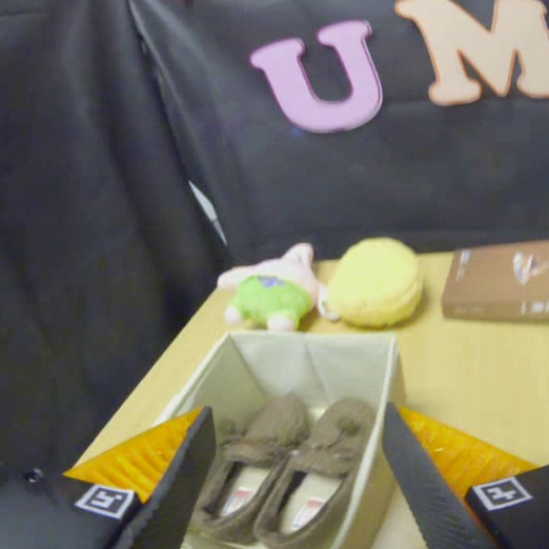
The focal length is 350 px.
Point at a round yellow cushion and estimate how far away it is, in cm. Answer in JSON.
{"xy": [375, 285], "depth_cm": 53.8}
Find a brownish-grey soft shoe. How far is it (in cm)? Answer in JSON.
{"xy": [278, 427], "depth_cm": 39.1}
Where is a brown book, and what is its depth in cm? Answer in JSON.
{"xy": [526, 280], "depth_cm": 47.9}
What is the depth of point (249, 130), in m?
0.877
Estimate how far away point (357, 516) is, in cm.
18.1
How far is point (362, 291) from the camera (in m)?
0.543
